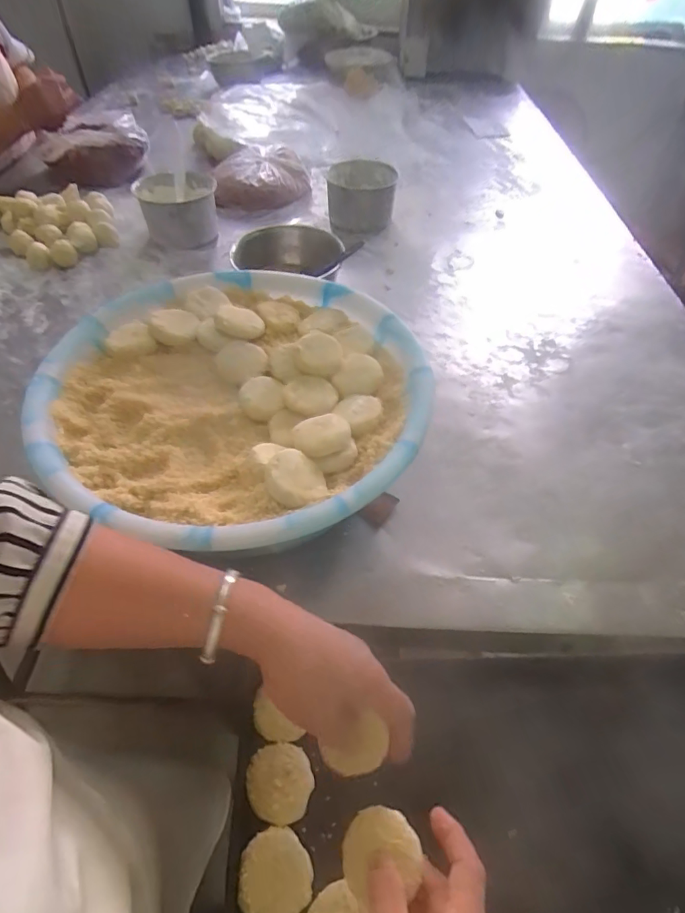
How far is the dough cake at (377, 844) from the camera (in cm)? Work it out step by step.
Opposite edges: (368, 807), (367, 908)
Actual span ≈ 7.1 cm
Apparent span = √((368 - 367)² + (908 - 807)²) = 101 px
Focal length ≈ 490 px
Depth = focal length × actual span / apparent span = 490 × 7.1 / 101 = 34.4 cm
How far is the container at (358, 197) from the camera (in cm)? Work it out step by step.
Opposite edges: (362, 158), (362, 235)
Actual span ≈ 15.4 cm
Apparent span = 235 - 158 = 77 px
Depth = focal length × actual span / apparent span = 490 × 15.4 / 77 = 98.0 cm
